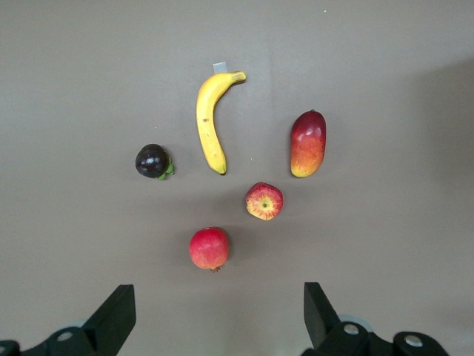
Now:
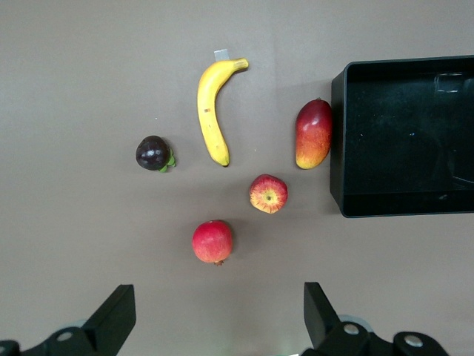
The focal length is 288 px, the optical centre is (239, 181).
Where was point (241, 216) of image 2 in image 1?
[238, 223]
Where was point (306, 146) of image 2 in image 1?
[300, 155]
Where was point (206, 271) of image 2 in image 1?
[202, 278]
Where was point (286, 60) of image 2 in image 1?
[282, 73]
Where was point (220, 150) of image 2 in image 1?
[217, 159]
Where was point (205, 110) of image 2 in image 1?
[204, 120]
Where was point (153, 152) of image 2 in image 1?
[153, 160]
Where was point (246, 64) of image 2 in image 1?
[243, 76]
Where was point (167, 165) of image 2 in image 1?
[166, 173]
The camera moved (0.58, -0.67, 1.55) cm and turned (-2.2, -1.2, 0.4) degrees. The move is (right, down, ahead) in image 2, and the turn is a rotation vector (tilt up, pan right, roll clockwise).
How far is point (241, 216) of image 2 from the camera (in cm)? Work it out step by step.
Match in image 1: (238, 223)
Lens distortion: small
Without the rotation = (238, 223) rotated by (2.2, 1.2, -0.4) degrees = (244, 212)
Parallax in y = 212 - 216 = -4 px, too small to triangulate
Depth ≈ 57.6 cm
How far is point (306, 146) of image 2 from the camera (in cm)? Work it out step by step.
Match in image 1: (300, 155)
Lens distortion: small
Without the rotation = (300, 155) rotated by (2.2, 1.2, -0.4) degrees = (306, 143)
Parallax in y = 143 - 146 = -3 px, too small to triangulate
Depth ≈ 49.4 cm
